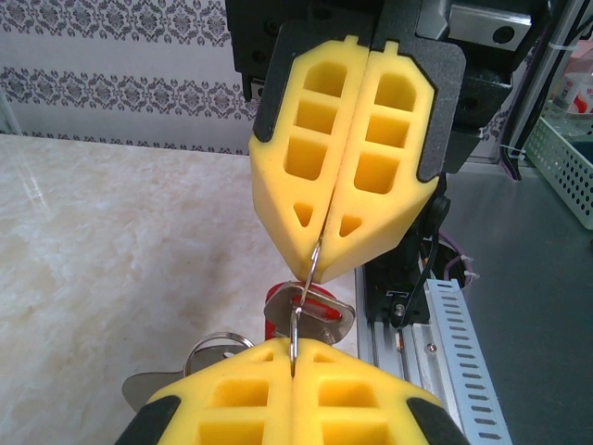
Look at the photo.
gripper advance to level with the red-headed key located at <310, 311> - 1 centimeter
